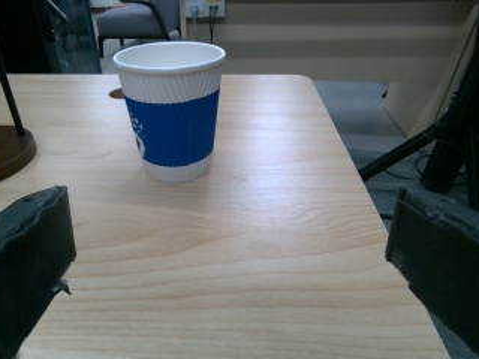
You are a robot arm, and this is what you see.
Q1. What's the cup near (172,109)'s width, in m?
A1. 0.065

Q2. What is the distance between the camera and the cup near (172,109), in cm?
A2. 21.7

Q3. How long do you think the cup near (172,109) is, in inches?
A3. 4.4

